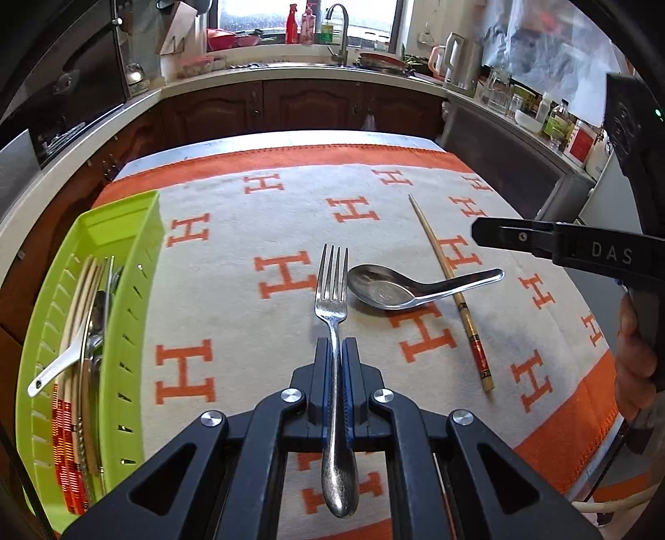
**Do you think the point at (483, 279) or the point at (222, 122) is closer to the camera?
A: the point at (222, 122)
B: the point at (483, 279)**
B

**From this vantage point, how far off is the point at (471, 205)?
A: 17cm
B: 31cm**
B

**What's the extra depth of the point at (382, 238) beyond the point at (406, 383)?
A: 1cm
B: 4cm
C: 9cm
D: 2cm**
C

**What depth does the camera see the point at (293, 344) at?
A: 10cm
B: 17cm
C: 47cm
D: 28cm**
B

**Find the distance between the point at (437, 430) and the camera.
A: 7cm
B: 3cm**
A

